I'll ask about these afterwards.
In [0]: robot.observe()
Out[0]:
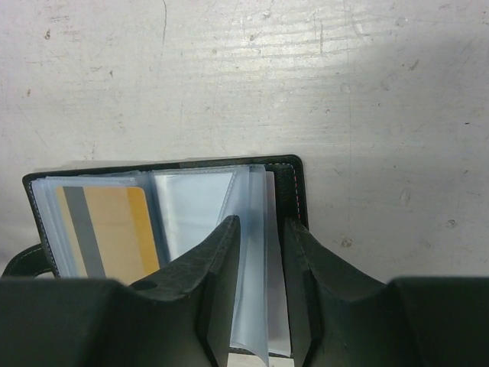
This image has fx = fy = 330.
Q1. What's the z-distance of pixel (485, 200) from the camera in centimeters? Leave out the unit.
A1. 12.2

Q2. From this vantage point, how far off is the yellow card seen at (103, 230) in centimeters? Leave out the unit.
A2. 17.5

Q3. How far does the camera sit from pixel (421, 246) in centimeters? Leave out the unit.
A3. 13.6

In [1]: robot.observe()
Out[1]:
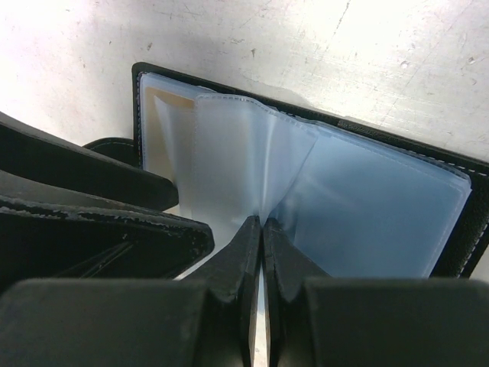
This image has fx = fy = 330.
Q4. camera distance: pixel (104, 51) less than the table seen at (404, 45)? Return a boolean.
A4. False

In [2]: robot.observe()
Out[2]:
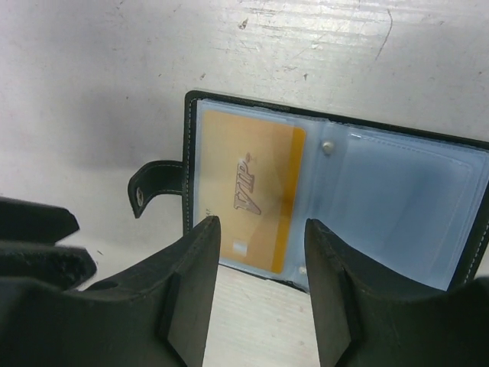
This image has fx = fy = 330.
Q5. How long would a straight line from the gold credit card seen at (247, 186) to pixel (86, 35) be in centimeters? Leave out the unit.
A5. 12.7

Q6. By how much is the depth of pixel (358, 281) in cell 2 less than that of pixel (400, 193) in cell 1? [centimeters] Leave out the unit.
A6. 3.3

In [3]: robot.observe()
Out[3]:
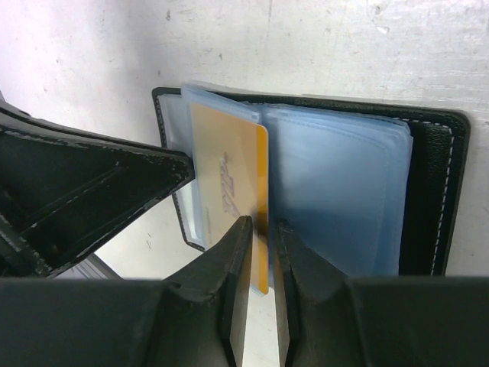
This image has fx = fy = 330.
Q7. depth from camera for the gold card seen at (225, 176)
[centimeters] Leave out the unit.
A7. 16.1

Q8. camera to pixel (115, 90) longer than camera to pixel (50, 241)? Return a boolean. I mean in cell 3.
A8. True

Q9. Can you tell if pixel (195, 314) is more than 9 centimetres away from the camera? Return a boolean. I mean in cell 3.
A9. False

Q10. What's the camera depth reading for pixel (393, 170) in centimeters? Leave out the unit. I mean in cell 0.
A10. 13.1

